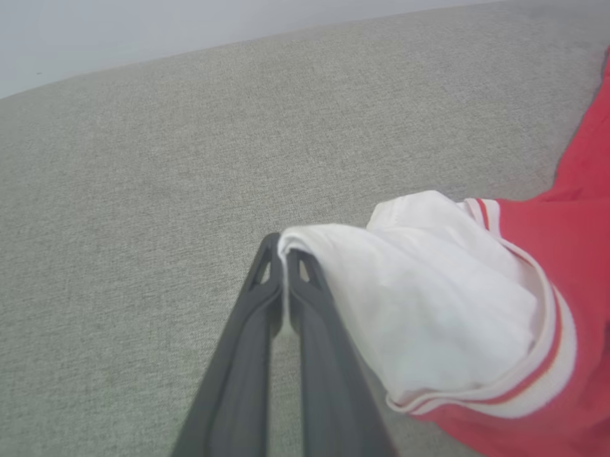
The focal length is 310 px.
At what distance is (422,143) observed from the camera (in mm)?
224

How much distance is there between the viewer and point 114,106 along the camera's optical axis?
29.2 cm

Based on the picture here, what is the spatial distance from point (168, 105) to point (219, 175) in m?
0.12

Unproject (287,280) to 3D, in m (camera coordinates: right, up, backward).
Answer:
(-0.005, -0.014, -0.084)

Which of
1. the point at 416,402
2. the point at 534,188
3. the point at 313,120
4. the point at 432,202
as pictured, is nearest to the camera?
the point at 416,402

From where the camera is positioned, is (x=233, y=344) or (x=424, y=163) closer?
(x=233, y=344)

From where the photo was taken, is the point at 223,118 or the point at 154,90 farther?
the point at 154,90

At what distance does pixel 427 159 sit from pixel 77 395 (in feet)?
0.81

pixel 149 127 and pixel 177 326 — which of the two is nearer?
pixel 177 326

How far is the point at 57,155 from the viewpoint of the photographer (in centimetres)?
25.4

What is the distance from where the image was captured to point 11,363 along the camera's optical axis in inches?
6.36

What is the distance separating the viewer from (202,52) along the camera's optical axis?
35.3 cm

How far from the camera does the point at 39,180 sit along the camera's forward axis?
0.24 m

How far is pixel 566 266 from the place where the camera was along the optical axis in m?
0.16

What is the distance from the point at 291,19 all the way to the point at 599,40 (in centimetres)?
43.4

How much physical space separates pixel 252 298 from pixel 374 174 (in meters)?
0.16

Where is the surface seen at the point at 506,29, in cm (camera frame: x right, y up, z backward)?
(21.4, 21.1, -31.5)

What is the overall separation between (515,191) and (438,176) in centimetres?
4.8

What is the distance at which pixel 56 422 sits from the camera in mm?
147

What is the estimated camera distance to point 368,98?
0.26 m

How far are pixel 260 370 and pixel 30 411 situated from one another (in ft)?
0.55

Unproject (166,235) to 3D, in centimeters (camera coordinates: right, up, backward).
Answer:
(-8.8, -0.5, -19.7)

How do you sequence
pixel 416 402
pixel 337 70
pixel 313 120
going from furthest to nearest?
pixel 337 70 > pixel 313 120 > pixel 416 402
